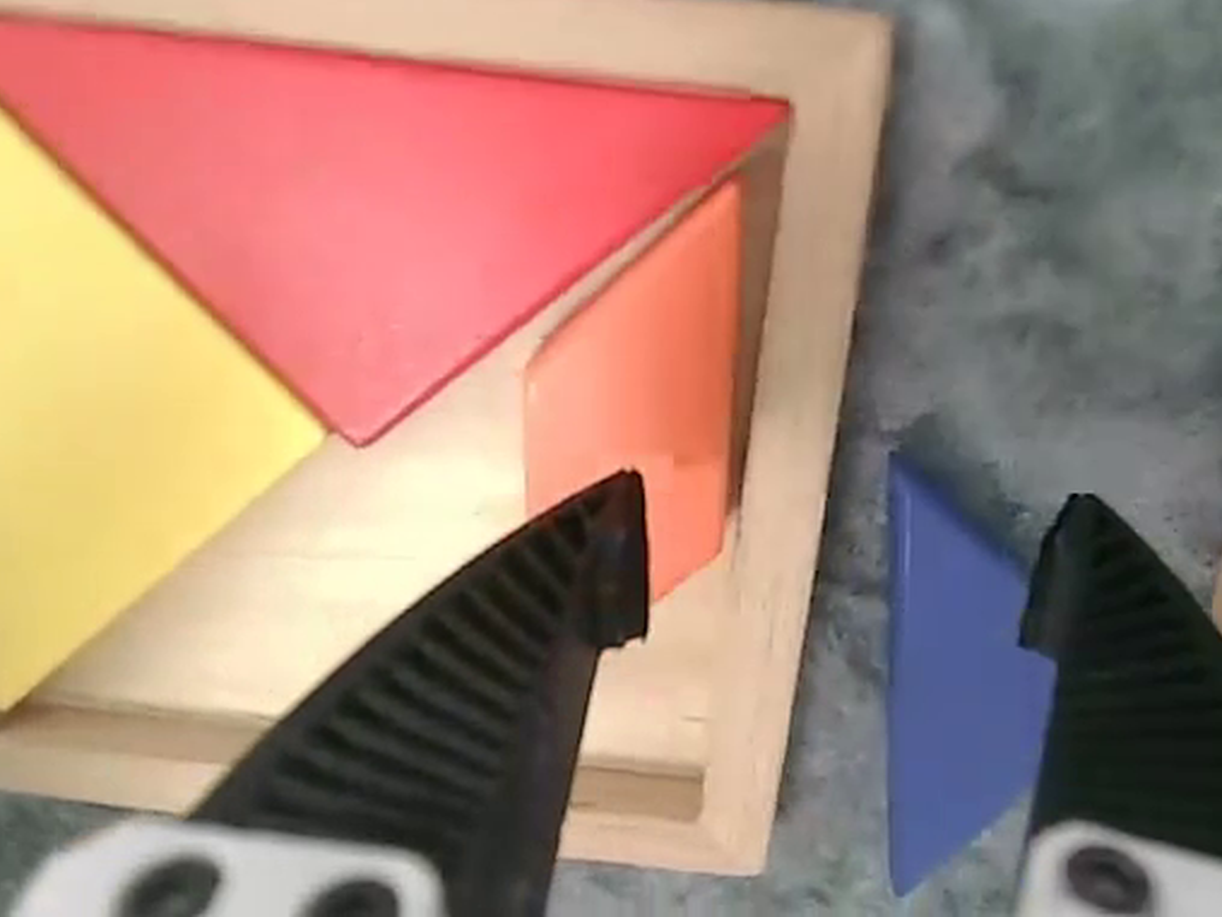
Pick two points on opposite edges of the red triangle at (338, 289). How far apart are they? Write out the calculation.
Real size ~ 4.5 cm
Edge pixels: (324, 416), (364, 57)
Size in the image = sqrt((364 - 324)**2 + (416 - 57)**2) = 361 px
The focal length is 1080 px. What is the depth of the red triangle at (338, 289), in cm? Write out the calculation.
Distance from the camera = focal length * real size / size in the image = 1080 * 4.5 / 361 = 13.5 cm
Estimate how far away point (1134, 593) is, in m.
0.105
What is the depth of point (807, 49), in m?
0.120
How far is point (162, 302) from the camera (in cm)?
13.5
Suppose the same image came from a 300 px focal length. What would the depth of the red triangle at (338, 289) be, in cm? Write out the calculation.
Distance from the camera = focal length * real size / size in the image = 300 * 4.5 / 361 = 3.7 cm
